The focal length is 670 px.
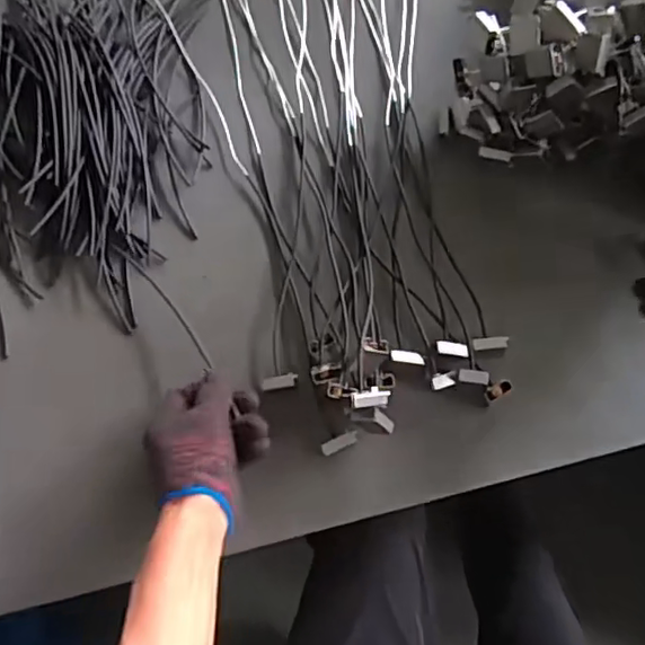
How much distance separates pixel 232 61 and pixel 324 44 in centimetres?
10.8

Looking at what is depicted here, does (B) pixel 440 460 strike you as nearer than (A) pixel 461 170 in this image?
Yes

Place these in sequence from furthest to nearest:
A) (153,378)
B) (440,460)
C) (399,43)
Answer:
(399,43), (153,378), (440,460)

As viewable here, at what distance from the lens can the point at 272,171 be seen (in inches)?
28.00

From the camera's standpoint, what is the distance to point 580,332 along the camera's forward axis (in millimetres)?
662

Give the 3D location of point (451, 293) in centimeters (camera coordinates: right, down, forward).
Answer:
(12.8, -3.0, 64.3)

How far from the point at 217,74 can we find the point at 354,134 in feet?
0.60

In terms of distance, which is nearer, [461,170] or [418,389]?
[418,389]

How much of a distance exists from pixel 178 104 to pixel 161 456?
0.40 m

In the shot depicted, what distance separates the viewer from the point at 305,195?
2.276 ft

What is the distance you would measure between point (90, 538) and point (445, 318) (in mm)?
431

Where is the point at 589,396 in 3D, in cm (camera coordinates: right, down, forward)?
(25.6, 6.9, 62.8)

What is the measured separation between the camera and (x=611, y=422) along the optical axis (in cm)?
62.3

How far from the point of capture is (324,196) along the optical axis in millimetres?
692

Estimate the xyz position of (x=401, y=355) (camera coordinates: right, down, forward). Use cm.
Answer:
(7.6, 2.9, 61.9)

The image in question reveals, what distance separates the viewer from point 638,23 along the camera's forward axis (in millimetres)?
584

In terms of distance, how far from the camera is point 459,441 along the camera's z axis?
0.61 metres

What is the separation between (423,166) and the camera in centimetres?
69.7

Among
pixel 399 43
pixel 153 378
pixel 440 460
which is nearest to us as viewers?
pixel 440 460

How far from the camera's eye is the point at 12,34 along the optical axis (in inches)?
30.58

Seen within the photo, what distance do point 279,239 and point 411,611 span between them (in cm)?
38.2

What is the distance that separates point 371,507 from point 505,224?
31.9 centimetres

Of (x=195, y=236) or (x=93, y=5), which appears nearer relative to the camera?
(x=195, y=236)
